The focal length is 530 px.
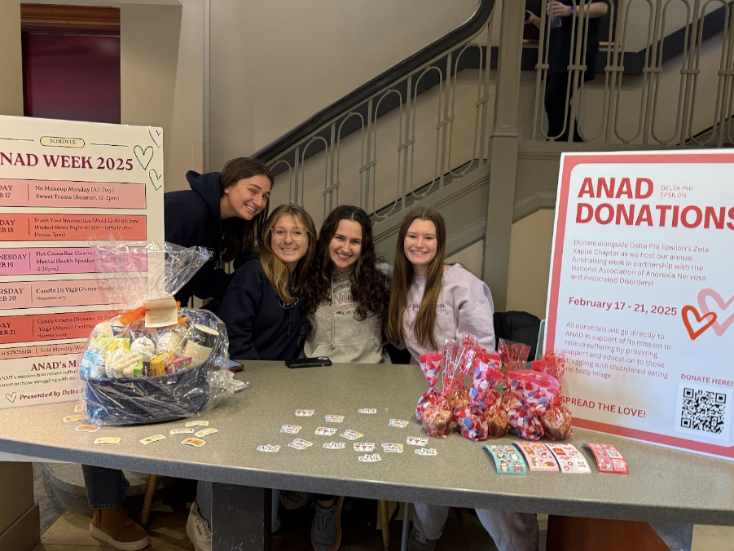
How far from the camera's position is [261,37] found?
4.62 m

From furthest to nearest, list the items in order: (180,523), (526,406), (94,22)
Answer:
1. (94,22)
2. (180,523)
3. (526,406)

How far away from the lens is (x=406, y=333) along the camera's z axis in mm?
2229

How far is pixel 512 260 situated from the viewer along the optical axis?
10.3 feet

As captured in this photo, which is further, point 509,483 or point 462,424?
point 462,424

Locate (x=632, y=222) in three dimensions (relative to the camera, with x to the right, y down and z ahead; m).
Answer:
(0.64, -0.13, 1.27)

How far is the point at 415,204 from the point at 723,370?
213 cm

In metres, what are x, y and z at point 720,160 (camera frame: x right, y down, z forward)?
(0.79, -0.26, 1.19)

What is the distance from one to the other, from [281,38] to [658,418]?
14.5ft

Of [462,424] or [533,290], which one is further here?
[533,290]

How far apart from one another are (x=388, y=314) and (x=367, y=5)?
11.4ft

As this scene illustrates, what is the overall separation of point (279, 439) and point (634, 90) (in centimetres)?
429

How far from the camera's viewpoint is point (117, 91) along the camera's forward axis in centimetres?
476

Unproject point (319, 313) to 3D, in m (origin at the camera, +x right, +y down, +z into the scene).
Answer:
(-0.20, 0.16, 2.22)

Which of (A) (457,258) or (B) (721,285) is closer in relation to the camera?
(B) (721,285)

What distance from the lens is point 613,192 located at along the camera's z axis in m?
1.30

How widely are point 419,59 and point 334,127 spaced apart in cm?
77

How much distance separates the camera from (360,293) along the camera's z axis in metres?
2.22

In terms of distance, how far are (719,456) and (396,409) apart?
2.46 feet

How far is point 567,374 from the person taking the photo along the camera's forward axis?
1.34 meters

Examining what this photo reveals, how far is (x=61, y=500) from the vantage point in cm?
248

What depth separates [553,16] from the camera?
3239 mm

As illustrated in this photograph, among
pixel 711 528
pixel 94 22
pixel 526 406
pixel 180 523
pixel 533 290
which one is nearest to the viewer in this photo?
pixel 711 528
